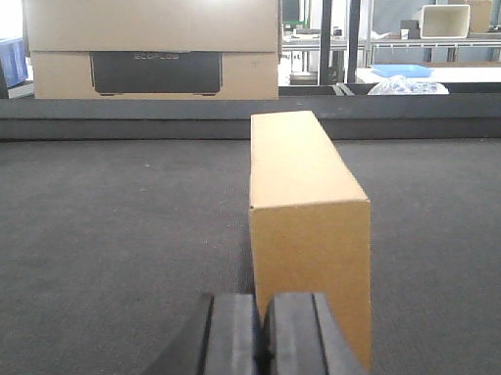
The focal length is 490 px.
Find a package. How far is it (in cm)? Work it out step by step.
Location: (309, 206)
Opposite edges: (251, 239), (369, 239)
Span in pixels = 369 - 251 = 118 px
Actual span ≈ 5.5 cm
Depth = focal length × actual span / span in pixels = 490 × 5.5 / 118 = 22.8 cm
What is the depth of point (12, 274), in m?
0.47
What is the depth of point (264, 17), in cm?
92.1
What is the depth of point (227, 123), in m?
0.95
